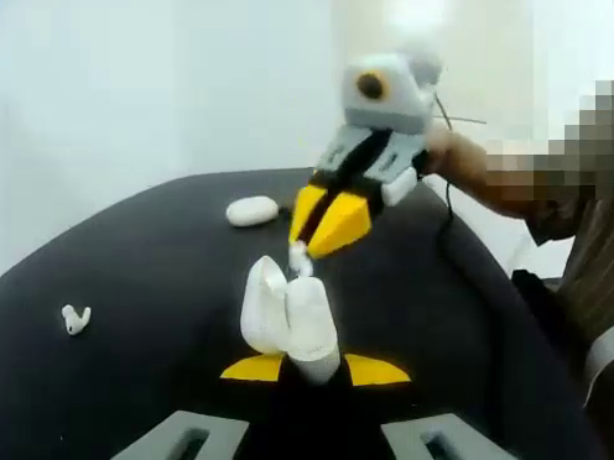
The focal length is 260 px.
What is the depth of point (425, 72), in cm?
17.3
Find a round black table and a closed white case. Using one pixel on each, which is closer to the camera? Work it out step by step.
Round black table: at (98, 264), depth: about 22.5 cm
Closed white case: at (251, 212), depth: about 29.5 cm
Comparison: 22.5 < 29.5
Closer: round black table
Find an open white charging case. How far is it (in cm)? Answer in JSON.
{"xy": [290, 315], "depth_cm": 11.4}
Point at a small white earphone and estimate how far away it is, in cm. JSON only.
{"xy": [300, 259], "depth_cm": 17.6}
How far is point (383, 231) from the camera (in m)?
0.273
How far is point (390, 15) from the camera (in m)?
0.479
